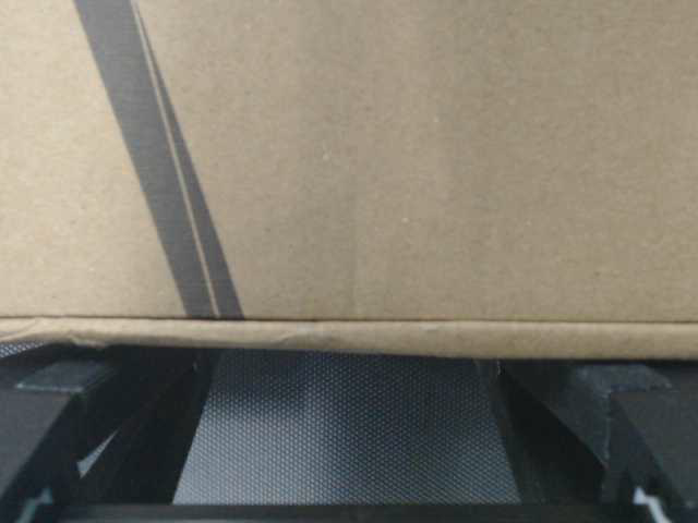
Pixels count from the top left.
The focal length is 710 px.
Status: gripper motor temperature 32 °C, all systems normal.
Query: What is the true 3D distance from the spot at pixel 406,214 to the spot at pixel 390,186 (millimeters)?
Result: 4 millimeters
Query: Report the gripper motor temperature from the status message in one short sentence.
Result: The gripper motor temperature is 32 °C.
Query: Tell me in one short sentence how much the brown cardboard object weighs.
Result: I can't tell its weight from the photo.
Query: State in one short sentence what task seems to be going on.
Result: A gripper seems to be approaching or handling a cardboard box.
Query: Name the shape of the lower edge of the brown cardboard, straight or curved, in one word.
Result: Straight
